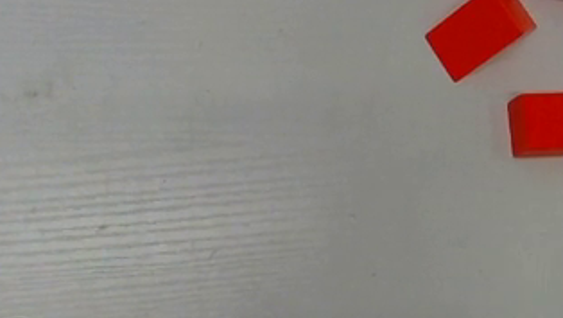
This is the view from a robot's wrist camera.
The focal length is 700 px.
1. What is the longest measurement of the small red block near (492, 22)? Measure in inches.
~1.6 in.
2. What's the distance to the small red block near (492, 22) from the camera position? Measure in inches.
~11.6 in.
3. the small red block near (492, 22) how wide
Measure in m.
~0.024 m.
